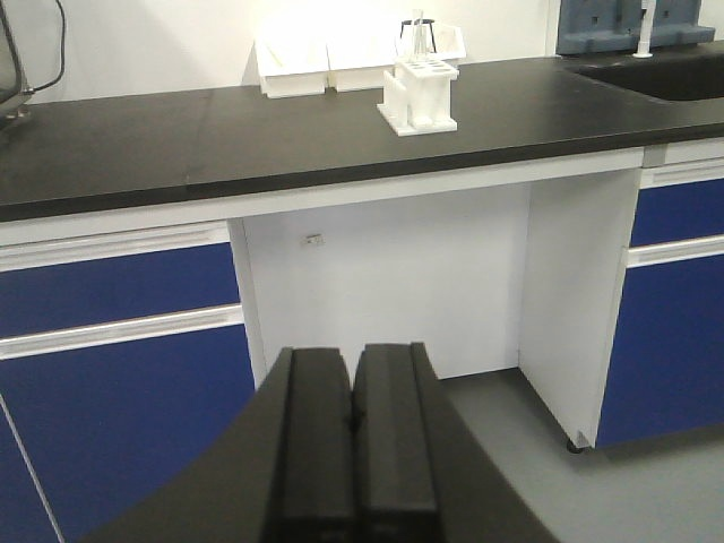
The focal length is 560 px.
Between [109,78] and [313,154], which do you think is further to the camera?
[109,78]

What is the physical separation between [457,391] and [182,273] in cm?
86.9

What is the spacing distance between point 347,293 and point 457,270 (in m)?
0.275

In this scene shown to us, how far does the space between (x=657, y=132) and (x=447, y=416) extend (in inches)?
35.90

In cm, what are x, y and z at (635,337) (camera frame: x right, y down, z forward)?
(53.3, 17.0, 105.5)

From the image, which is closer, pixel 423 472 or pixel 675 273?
pixel 423 472

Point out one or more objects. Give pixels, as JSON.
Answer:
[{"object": "black wire stand", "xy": [433, 43]}]

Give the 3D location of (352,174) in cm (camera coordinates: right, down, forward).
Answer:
(0.1, -10.6, 81.1)

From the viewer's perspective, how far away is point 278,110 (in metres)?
1.149

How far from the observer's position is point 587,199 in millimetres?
1065

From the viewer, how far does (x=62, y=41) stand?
1320 mm

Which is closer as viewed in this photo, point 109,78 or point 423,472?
point 423,472

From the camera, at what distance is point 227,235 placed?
2.756ft

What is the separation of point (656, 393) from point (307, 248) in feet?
2.576

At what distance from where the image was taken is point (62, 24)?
130.3 cm

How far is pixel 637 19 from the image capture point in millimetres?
1508

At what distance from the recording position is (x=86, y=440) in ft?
3.103

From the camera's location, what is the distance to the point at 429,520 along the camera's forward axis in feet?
0.229
